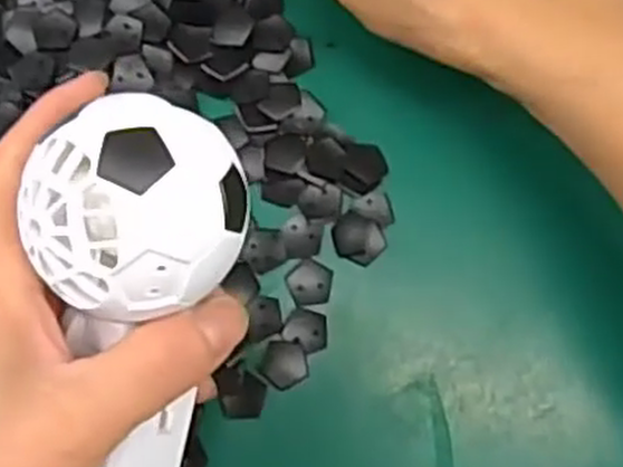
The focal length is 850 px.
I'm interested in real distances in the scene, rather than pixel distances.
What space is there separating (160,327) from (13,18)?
0.617 feet

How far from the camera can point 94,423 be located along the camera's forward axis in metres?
0.225

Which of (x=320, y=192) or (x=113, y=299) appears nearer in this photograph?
(x=113, y=299)

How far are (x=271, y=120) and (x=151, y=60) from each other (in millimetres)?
58

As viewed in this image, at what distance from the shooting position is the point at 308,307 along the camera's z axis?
0.352 meters

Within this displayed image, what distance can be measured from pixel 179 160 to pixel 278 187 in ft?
0.463

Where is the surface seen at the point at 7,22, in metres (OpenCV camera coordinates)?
(-0.130, -0.090, 0.354)

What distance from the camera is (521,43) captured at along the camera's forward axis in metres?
0.285

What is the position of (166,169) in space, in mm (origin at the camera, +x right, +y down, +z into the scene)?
(-37, -17, 218)

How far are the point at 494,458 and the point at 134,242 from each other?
0.644 ft

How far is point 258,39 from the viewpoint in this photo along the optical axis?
1.189 feet

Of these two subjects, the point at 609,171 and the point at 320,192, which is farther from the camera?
the point at 320,192

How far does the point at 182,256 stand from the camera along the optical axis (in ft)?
0.729

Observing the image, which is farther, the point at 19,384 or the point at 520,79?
the point at 520,79

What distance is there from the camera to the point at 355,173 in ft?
1.173

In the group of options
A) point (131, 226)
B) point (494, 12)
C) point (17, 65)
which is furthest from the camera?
point (17, 65)

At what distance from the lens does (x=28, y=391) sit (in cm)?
22.6

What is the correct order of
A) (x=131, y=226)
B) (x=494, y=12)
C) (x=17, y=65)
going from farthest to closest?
(x=17, y=65) → (x=494, y=12) → (x=131, y=226)

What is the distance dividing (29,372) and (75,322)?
0.032 metres

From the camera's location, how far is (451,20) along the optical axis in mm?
293

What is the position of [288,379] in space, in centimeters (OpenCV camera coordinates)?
(-0.9, 5.8, 34.7)

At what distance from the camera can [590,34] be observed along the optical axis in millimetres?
276
